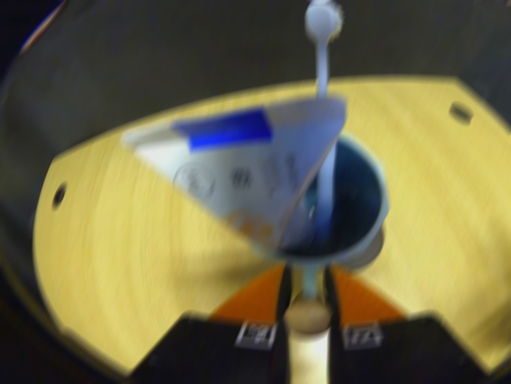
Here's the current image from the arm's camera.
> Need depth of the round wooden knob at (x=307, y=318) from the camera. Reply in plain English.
Its depth is about 3.2 inches.
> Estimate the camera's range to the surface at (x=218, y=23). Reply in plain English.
I'd say 10.5 inches.
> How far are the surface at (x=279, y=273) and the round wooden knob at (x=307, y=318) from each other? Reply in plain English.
It comes to 1.8 inches.
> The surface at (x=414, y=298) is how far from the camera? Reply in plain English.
Looks like 7.8 inches.
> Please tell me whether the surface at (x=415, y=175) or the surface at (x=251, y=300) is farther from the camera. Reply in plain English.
It would be the surface at (x=415, y=175).
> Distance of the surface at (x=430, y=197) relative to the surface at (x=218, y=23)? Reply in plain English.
Estimated: 19.2 inches.
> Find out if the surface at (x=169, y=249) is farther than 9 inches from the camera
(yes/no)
yes
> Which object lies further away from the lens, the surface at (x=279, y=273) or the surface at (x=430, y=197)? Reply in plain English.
The farther one is the surface at (x=430, y=197).
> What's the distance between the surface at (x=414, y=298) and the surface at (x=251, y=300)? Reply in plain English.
I get 9.9 inches.
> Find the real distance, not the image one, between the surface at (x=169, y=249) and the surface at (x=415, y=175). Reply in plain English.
It comes to 16.2 inches.
